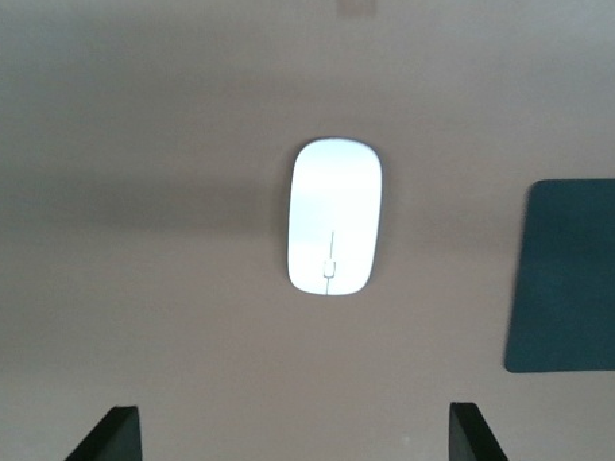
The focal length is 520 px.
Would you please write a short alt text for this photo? A white computer mouse lies on a plain surface beside a dark, round-cornered mat, with dark gripper tips at the bottom edge.
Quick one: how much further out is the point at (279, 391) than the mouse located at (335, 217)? 0.077 m
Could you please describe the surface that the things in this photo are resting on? A plain, greyish-beige flat surface
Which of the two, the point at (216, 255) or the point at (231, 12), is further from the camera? the point at (216, 255)
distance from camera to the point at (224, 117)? 0.331 m
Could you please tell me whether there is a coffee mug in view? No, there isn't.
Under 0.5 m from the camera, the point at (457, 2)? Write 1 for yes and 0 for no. 1
